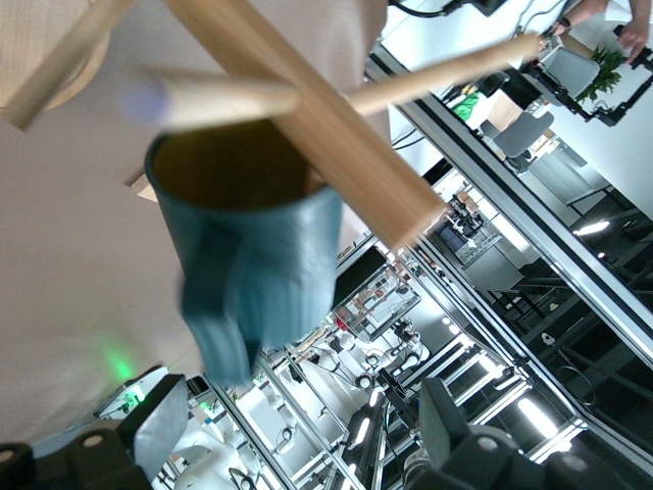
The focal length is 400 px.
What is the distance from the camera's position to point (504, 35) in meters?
1.001

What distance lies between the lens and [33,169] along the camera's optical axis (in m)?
0.361

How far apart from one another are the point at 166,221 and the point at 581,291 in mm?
548

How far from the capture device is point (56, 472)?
10.0 cm

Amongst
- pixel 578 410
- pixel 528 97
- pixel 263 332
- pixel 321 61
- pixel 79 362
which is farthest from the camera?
pixel 578 410

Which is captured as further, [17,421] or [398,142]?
[398,142]

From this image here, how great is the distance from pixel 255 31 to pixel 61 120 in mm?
294

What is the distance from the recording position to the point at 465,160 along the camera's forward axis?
56.2 cm

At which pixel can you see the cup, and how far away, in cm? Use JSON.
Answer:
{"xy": [255, 255], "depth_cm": 14.7}

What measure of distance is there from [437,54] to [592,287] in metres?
0.558

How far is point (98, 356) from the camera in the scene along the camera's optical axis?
815 mm

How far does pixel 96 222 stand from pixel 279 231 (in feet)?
1.409

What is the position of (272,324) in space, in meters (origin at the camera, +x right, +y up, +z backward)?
(-0.026, -0.034, -0.179)

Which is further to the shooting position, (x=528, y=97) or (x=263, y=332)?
(x=528, y=97)

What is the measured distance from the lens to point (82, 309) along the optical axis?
61.8cm

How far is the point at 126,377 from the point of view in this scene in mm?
1063

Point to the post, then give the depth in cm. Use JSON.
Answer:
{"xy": [305, 111], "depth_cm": 13.1}

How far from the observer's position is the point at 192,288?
134 millimetres

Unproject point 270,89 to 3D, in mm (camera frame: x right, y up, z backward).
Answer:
(-18, 50, -123)
